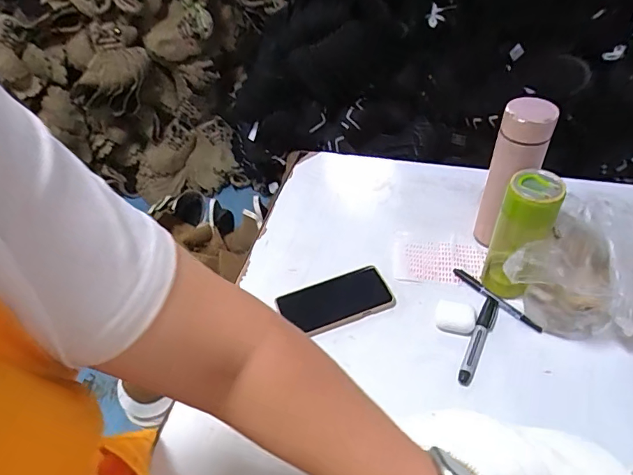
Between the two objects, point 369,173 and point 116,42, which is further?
point 116,42

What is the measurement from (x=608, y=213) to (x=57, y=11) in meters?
2.23

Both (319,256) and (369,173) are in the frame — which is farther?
(369,173)

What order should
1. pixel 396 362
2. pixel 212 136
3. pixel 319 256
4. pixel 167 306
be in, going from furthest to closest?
pixel 212 136 → pixel 319 256 → pixel 396 362 → pixel 167 306

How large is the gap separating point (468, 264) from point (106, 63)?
1.89m

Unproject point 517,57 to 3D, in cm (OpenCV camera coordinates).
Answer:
(68.1, -60.8, 152.9)

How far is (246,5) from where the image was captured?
2037 millimetres

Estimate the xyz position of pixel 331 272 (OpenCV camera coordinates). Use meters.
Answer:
(0.023, 0.055, 0.701)

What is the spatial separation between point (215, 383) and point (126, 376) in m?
0.05

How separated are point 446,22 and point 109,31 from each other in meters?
1.38

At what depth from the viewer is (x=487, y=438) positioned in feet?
1.35

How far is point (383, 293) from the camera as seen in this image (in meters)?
0.67

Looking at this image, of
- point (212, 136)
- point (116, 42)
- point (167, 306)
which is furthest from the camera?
point (212, 136)

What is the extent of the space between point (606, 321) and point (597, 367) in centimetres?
6.5

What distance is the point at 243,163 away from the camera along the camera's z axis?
2052 millimetres

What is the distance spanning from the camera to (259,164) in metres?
1.99

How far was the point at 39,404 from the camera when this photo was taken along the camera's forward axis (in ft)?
0.72

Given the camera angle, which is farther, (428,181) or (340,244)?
(428,181)

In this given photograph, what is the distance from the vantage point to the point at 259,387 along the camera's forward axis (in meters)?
0.29

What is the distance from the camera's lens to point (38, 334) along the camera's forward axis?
219mm

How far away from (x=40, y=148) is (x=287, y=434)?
0.725 ft

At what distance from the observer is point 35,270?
19.9 centimetres

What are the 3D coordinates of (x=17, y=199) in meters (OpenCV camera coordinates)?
(-0.129, -0.016, 0.196)
